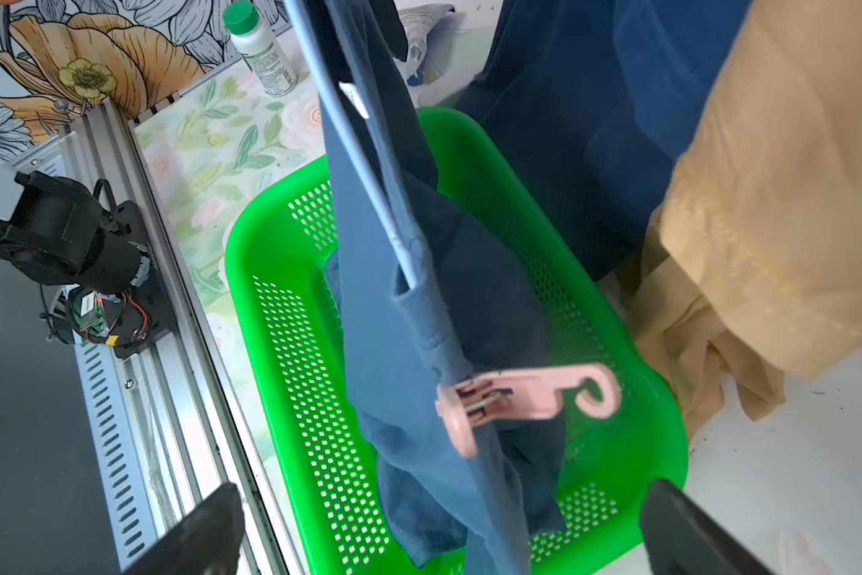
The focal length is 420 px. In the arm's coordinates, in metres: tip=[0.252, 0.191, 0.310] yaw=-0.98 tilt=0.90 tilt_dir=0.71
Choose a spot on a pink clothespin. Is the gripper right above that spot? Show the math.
Pink clothespin: at (522, 395)
Spot straight below the gripper: (498, 474)
Error right in the image ≈ 0.019 m
Error up in the image ≈ 0.025 m
Image right, in the arm's axes = (cos(yaw), sin(yaw)) = (cos(-0.98), sin(-0.98)) = (0.557, -0.830)
Image up, in the arm's axes = (-sin(yaw), cos(yaw)) = (0.830, 0.557)
Move = error right × image right + error up × image up = 0.019 × (0.557, -0.830) + 0.025 × (0.830, 0.557) = (0.031, -0.002) m
Target = tip + move = (0.252, 0.191) + (0.031, -0.002) = (0.283, 0.189) m
Length of the move = √(0.031² + (-0.002)²) = 0.031 m
Lined up (within 0.02 m)? 0.031 ≥ 0.02, so no
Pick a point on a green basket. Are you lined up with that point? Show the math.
Green basket: at (458, 129)
Spot straight below the gripper: (498, 474)
Error right in the image ≈ -0.021 m
Error up in the image ≈ 0.280 m
Image right, in the arm's axes = (cos(yaw), sin(yaw)) = (cos(-0.98), sin(-0.98)) = (0.557, -0.830)
Image up, in the arm's axes = (-sin(yaw), cos(yaw)) = (0.830, 0.557)
Move = error right × image right + error up × image up = -0.021 × (0.557, -0.830) + 0.280 × (0.830, 0.557) = (0.221, 0.173) m
Target = tip + move = (0.252, 0.191) + (0.221, 0.173) = (0.473, 0.364) m
Length of the move = √(0.221² + 0.173²) = 0.281 m
Lined up (within 0.02 m)? 0.281 ≥ 0.02, so no
